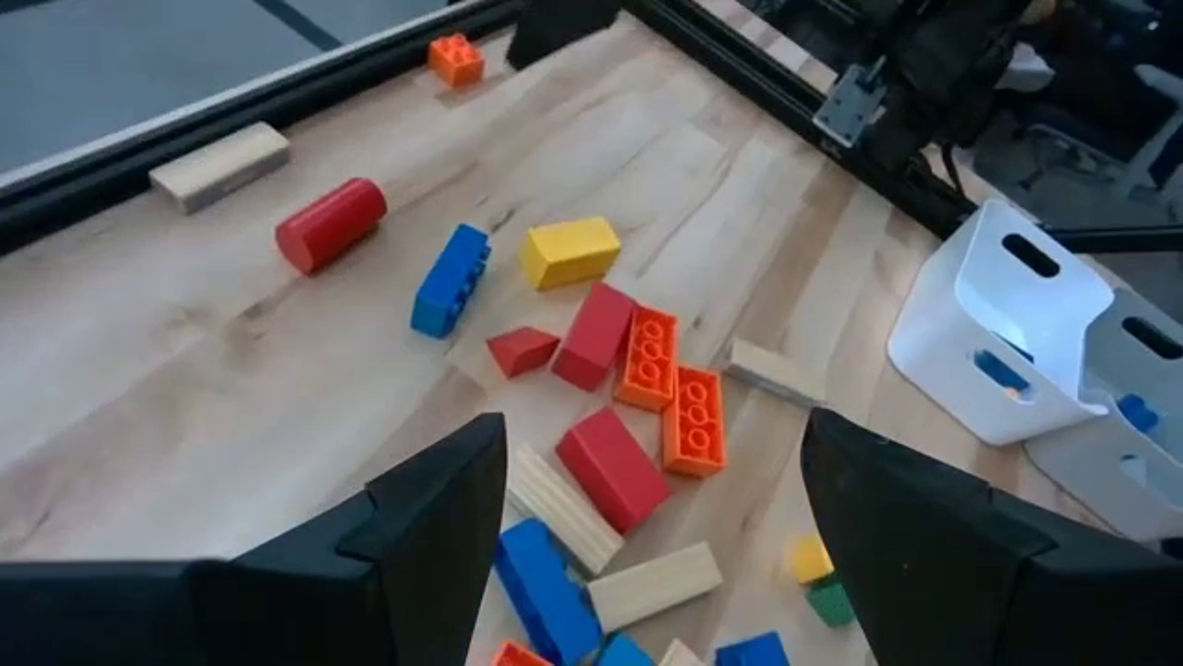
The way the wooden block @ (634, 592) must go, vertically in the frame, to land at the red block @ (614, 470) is up.
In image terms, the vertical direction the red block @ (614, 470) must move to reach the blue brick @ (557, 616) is down.
